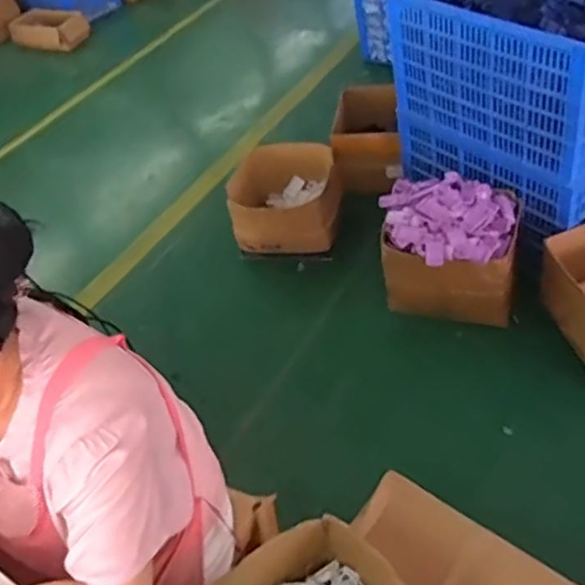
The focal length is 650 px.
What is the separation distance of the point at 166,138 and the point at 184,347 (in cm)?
111.9

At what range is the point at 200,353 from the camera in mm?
1865

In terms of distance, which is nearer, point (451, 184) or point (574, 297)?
point (574, 297)

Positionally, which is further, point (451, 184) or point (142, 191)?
point (142, 191)

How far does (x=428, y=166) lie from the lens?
1880 millimetres

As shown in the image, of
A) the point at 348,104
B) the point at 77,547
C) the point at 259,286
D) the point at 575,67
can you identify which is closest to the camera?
the point at 77,547

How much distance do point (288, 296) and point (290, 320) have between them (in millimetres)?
79

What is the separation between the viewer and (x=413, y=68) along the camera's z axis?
1708 mm

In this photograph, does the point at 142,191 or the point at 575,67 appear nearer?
the point at 575,67

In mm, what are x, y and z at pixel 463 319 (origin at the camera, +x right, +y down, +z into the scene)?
(458, 70, 1739)

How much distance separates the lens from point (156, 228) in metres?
2.233

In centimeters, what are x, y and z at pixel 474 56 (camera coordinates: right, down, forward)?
(44.1, -57.3, 152.6)

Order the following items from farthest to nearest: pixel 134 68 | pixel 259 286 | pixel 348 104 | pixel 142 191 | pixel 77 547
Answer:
pixel 134 68 → pixel 142 191 → pixel 348 104 → pixel 259 286 → pixel 77 547

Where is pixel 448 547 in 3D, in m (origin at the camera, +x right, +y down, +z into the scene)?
(0.260, 0.420, 1.111)

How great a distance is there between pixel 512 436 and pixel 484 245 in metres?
0.454

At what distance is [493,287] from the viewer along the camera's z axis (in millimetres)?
1600

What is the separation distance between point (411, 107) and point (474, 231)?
43.7 cm

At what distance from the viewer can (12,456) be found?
2.818ft

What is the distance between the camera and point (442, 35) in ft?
5.108

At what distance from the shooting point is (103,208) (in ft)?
8.237

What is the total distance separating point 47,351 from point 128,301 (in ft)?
3.423

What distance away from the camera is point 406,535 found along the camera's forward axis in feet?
3.694

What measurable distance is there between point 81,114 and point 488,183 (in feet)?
5.620
